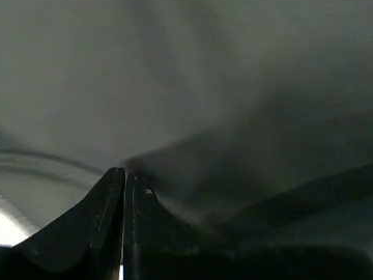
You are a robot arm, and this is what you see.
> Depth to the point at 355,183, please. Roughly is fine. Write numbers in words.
five inches
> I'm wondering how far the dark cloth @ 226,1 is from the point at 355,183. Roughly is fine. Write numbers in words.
three inches
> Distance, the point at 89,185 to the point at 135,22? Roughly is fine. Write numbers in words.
three inches
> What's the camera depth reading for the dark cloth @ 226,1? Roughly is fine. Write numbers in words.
five inches
